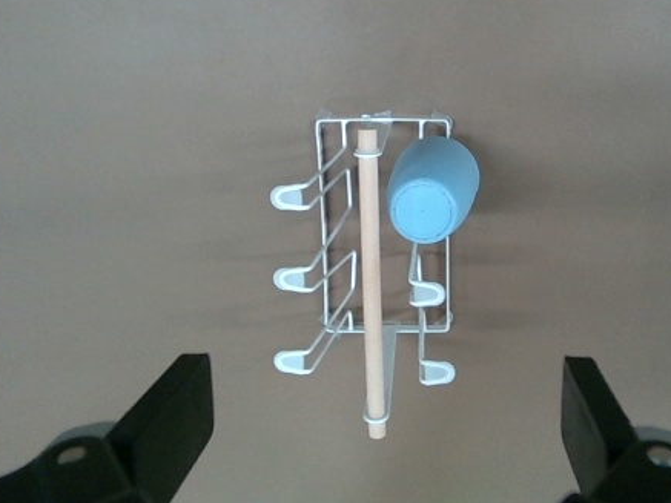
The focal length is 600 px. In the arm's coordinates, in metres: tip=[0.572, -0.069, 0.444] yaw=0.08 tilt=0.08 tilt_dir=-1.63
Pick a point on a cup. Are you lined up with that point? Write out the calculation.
Cup: pixel (430, 187)
Where the gripper would land: (414, 187)
Offset right in the picture ≈ 0.012 m
Offset up in the picture ≈ -0.001 m
Picture right, in the arm's axes = (cos(yaw), sin(yaw)) = (cos(0.08), sin(0.08)) = (0.997, 0.080)
Picture up, in the arm's axes = (-sin(yaw), cos(yaw)) = (-0.080, 0.997)
Move = offset right × picture right + offset up × picture up = 0.012 × (0.997, 0.080) + (-0.001) × (-0.080, 0.997) = (0.012, 0.000) m
New position = tip + move = (0.572, -0.069) + (0.012, 0.000) = (0.584, -0.069) m
Length of the move = √(0.012² + 0.000²) = 0.012 m
Lined up (within 0.02 m)? 0.012 < 0.02, so yes
